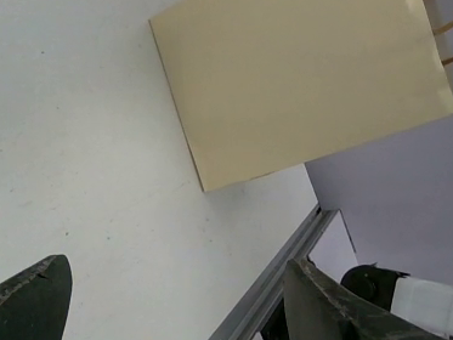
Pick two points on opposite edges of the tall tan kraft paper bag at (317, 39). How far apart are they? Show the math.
Real span: about 26.5 cm
Endpoints: (170, 86), (423, 6)
Apparent span = sqrt((423 - 170)^2 + (86 - 6)^2) = 265 px
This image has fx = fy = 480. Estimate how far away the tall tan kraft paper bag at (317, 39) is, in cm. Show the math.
Distance = focal length * real span / apparent span = 480 * 26.5 / 265 = 48.0 cm
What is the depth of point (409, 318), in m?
0.560
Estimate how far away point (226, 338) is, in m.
0.535
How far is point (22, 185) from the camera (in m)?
0.365
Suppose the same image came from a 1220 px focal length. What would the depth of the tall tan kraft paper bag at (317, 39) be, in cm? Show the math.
Distance = focal length * real span / apparent span = 1220 * 26.5 / 265 = 122.0 cm
